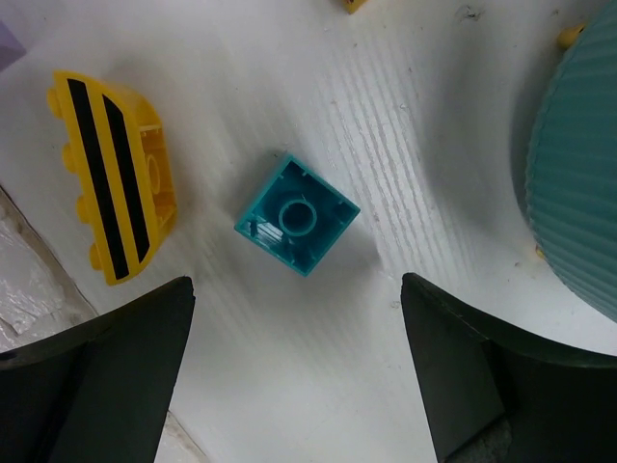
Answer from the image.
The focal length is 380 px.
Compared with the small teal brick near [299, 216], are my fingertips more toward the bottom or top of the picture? bottom
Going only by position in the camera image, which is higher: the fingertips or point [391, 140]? point [391, 140]
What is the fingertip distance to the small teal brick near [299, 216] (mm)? 29
